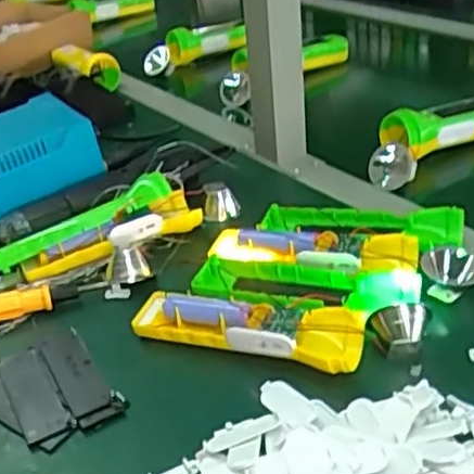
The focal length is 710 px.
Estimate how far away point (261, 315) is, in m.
0.491
